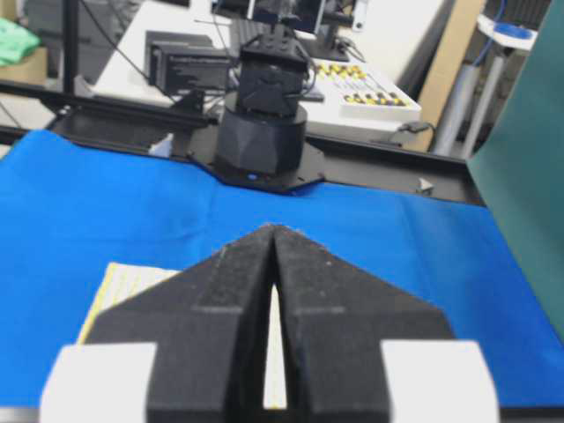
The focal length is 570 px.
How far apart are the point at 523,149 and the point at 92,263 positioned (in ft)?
1.562

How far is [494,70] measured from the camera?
2.470 meters

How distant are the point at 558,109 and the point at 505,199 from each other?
13.3 centimetres

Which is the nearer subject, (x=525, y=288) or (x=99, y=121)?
(x=525, y=288)

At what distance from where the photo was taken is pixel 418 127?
108.8 cm

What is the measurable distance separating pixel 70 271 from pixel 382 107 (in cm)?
70.0

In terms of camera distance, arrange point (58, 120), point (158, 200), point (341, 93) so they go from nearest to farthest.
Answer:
point (158, 200), point (58, 120), point (341, 93)

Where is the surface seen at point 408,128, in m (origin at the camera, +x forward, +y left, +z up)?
(1.077, -0.244, 0.172)

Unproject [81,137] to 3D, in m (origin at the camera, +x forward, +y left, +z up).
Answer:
(0.825, 0.284, 0.118)

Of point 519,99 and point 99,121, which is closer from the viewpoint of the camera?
point 519,99

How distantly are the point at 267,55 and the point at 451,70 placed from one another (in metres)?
1.905

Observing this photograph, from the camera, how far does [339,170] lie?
2.847ft

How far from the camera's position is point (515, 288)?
655 millimetres

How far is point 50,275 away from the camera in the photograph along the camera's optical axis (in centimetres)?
55.0

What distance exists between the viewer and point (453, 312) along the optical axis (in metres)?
0.602

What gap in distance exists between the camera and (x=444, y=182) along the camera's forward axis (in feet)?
2.878

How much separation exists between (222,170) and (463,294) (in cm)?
33.6

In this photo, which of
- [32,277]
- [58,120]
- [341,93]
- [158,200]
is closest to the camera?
[32,277]

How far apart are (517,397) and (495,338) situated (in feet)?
0.247

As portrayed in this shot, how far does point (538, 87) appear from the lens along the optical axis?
601mm

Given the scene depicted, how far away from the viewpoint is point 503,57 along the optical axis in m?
2.435

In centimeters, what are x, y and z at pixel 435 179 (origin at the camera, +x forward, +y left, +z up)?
(88.2, -24.2, 6.2)
